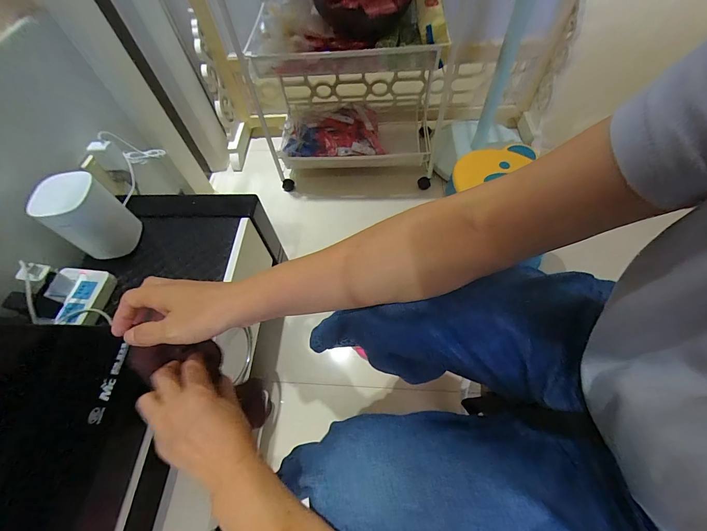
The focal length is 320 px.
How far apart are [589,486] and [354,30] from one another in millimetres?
865

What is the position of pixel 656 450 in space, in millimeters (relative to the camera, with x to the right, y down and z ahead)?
(200, 122, 210)

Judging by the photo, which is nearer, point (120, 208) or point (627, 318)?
point (627, 318)

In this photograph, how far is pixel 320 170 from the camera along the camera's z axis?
980 mm

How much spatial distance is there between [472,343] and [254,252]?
513 millimetres

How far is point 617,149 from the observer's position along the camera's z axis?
0.685 feet

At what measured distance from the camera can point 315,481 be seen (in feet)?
0.892

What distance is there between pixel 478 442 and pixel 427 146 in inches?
40.53

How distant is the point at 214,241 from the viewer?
618mm

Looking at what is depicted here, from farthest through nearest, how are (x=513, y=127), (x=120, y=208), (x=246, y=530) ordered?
(x=513, y=127) > (x=120, y=208) > (x=246, y=530)

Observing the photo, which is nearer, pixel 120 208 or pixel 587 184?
pixel 587 184

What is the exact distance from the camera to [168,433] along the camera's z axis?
298mm

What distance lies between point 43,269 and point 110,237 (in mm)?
102

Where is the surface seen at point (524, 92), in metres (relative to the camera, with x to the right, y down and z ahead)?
(0.538, -0.544, 1.000)

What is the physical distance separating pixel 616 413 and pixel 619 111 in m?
0.225

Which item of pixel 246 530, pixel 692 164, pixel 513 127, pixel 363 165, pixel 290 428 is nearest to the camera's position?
pixel 692 164

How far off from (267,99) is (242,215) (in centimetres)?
55.3

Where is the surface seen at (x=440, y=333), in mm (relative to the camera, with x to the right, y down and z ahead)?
(91, 71, 333)

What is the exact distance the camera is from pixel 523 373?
1.216 feet

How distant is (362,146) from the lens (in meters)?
0.910

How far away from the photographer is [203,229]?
2.046 ft

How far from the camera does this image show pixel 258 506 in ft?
0.837

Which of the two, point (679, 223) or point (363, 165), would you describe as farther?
point (363, 165)
